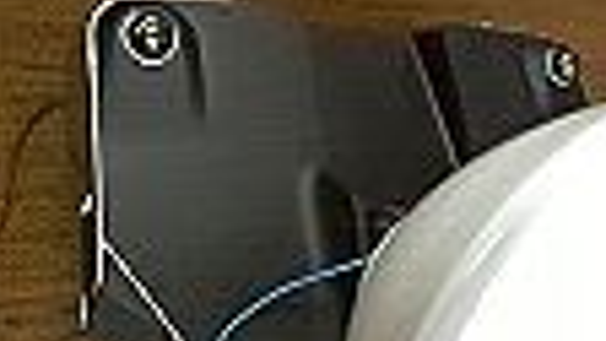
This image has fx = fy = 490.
### The point at <105, 219> — depth? Report lengths in centimetres. No need to be exact.
41

### For this image, determine the depth of the point at <446, 78>. Report lengths in centimetres. No need to be exact.
63

### How much distance lies between the point at <213, 159> and the point at <446, 78>, point to point? Report lengths in centimetres. No need to be exact.
33

### Depth reading at the point at <175, 18>? Report lengths in centimetres. No need to be exact.
48

### From where this photo was taken, how far away is the point at <305, 175>? Report lengths in centimetres. No need to be exact.
49

### At what distance from the camera does the point at <240, 240> appear? Report lengths in centimetres. No need to be exact.
44

### How distant is the point at <300, 154> from the point at <305, 175>? Report lengths in centimetres. No need to be exact.
2

